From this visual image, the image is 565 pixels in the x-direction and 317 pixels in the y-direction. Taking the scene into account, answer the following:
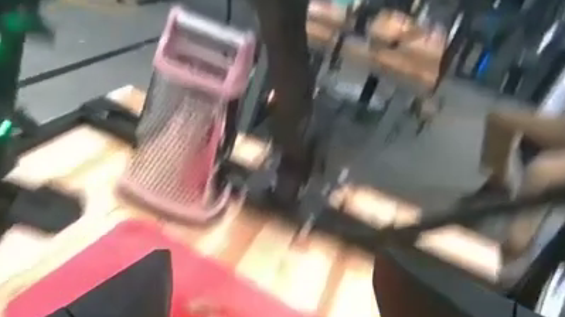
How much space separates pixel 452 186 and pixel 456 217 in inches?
98.57

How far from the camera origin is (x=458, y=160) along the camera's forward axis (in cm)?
342.2

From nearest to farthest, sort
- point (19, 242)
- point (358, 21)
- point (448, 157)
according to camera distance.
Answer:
1. point (19, 242)
2. point (358, 21)
3. point (448, 157)

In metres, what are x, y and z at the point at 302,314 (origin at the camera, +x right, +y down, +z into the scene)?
(0.020, 0.163, 0.471)

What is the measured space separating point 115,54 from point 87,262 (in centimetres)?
347.0

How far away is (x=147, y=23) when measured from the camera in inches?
175.72

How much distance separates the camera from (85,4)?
4420 millimetres

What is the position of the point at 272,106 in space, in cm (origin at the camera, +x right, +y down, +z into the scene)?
(-1.5, -6.7, 61.4)

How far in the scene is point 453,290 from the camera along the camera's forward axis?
0.082 meters

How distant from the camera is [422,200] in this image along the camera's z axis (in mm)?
2721

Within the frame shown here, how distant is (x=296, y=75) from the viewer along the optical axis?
1.841 ft

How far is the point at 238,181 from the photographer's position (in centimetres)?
73.0

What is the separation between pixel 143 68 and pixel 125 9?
5.008 ft

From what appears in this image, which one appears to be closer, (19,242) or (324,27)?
(19,242)

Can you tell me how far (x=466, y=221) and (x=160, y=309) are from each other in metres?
0.610

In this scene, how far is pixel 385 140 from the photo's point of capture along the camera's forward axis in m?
3.332

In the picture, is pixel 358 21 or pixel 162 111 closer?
pixel 162 111

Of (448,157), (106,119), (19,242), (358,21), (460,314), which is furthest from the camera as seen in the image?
(448,157)

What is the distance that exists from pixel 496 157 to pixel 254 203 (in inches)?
90.73

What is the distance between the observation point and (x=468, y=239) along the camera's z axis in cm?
81.6

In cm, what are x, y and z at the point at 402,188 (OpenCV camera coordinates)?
(69.8, 18.4, 277.2)

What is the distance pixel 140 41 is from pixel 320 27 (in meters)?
2.308

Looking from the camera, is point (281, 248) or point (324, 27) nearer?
point (281, 248)
